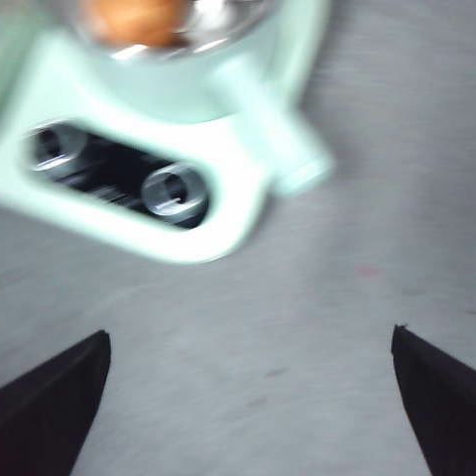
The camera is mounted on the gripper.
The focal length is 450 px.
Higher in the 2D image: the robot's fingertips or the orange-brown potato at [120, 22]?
The orange-brown potato at [120, 22]
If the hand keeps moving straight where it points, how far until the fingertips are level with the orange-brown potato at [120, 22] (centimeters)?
Approx. 16.3 cm
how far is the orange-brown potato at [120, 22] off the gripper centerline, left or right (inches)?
2.8 in to the left
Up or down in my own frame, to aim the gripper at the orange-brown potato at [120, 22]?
Up
